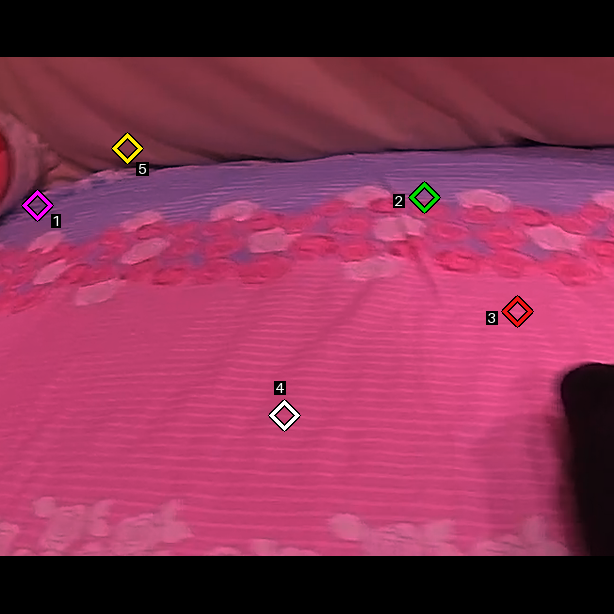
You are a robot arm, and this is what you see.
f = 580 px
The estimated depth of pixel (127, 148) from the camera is 0.578 m.
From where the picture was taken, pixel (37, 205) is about 0.613 m away.
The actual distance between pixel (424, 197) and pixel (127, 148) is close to 0.318 m.
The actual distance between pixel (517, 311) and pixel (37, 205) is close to 0.535 m.
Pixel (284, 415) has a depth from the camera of 0.265 m.
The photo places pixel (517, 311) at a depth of 0.304 m.
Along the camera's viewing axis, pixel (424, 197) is 0.441 m out.
